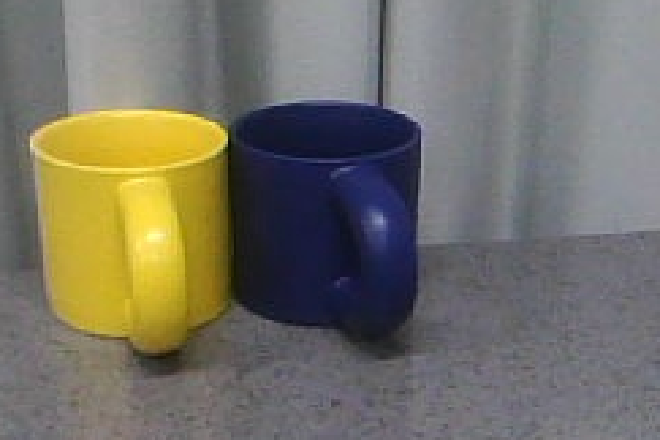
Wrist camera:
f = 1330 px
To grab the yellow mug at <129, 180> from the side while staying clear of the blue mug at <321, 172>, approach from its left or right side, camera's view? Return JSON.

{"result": "left"}

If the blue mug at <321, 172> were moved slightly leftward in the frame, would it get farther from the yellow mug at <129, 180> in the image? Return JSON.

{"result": "no"}

